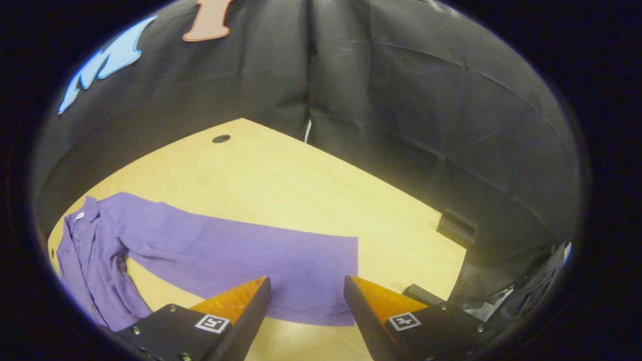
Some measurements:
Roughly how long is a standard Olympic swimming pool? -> 50 metres
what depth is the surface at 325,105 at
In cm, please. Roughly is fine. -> 61 cm
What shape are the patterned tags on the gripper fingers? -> Square
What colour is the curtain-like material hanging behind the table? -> The hanging material is black.
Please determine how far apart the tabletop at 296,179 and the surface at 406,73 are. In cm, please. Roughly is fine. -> 47 cm
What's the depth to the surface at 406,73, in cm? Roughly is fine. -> 41 cm
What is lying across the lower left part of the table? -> It is a piece of clothing that looks like a pair of trousers.
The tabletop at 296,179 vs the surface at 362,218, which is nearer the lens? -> The surface at 362,218
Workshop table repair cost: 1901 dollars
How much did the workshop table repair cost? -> The workshop table repair cost 1901 dollars.
